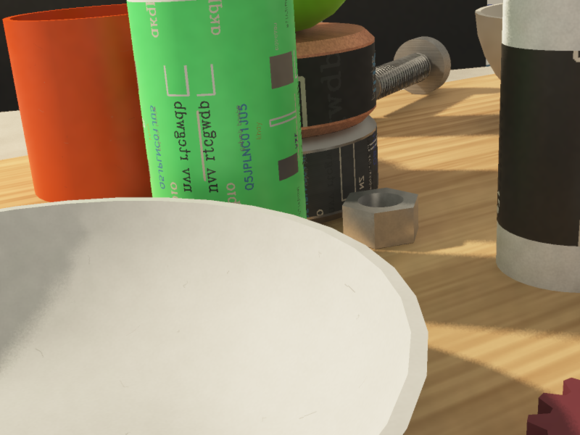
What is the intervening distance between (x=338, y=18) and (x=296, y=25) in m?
0.499

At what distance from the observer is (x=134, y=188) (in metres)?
0.341

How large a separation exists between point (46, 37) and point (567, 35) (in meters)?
0.210

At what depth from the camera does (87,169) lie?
0.335 metres

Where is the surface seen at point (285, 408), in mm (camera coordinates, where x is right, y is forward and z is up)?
(-1, 163, -41)

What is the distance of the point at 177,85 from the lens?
0.711 feet

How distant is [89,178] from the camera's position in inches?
13.25

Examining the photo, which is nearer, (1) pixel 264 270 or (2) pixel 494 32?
(1) pixel 264 270

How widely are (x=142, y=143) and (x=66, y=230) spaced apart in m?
0.123

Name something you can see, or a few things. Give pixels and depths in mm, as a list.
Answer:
- bolt (414, 68): 497 mm
- mug (80, 103): 325 mm

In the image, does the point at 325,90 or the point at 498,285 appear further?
the point at 325,90

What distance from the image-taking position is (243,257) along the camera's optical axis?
0.665ft

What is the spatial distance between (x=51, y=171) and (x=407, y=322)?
24.3 cm

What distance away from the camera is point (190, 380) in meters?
0.187

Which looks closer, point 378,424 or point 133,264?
point 378,424

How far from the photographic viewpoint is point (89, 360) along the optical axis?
20.0 cm

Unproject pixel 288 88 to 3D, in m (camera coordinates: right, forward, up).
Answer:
(-0.001, 0.228, 0.039)

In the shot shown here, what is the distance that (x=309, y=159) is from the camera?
286 mm
